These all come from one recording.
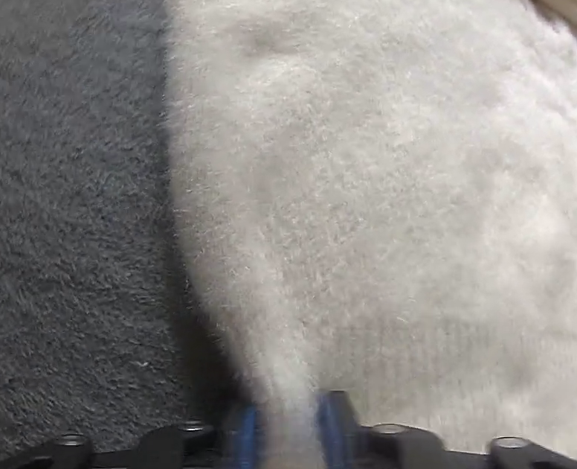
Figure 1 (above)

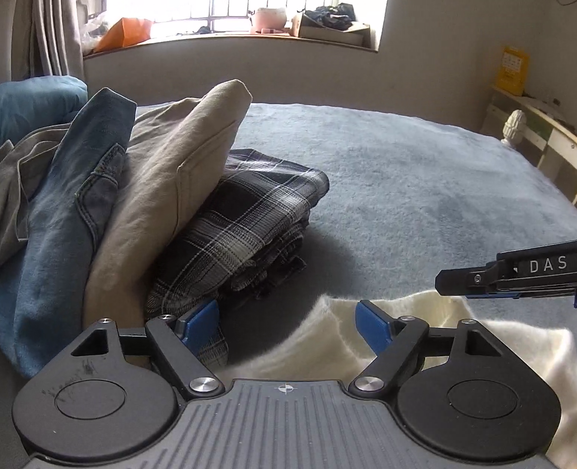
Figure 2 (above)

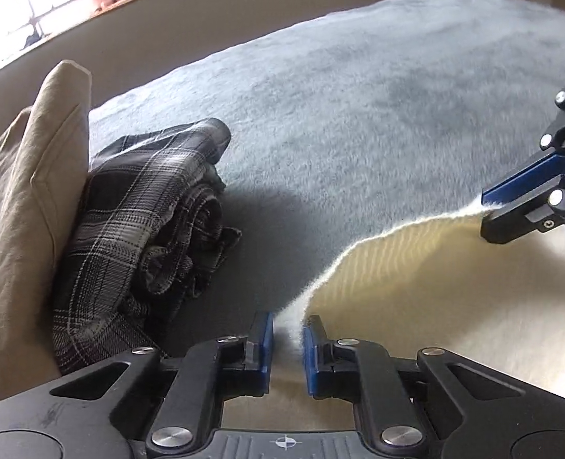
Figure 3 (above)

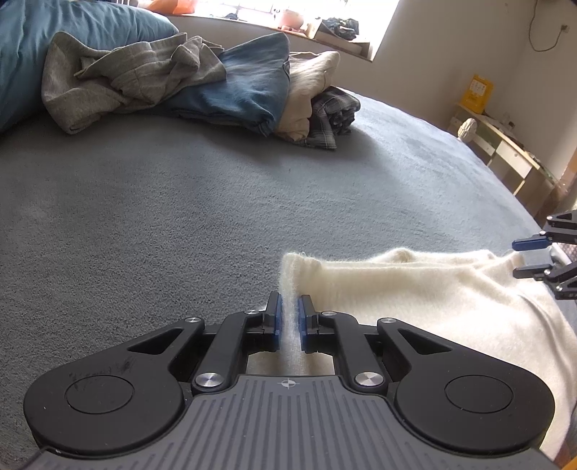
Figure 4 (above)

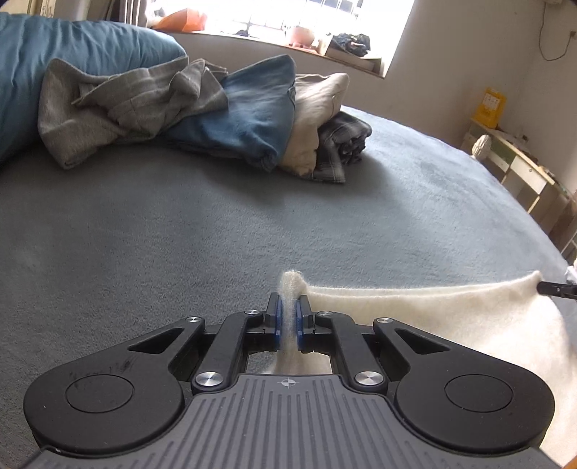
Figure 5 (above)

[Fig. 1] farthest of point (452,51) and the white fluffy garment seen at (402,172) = Point (452,51).
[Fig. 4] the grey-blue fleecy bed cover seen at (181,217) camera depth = 21.0 centimeters.
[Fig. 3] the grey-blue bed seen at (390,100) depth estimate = 35.1 centimeters.
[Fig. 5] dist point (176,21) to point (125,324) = 163.9 centimeters.
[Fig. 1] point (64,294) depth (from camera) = 12.9 centimeters.
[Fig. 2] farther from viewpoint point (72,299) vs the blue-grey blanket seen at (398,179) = The blue-grey blanket seen at (398,179).
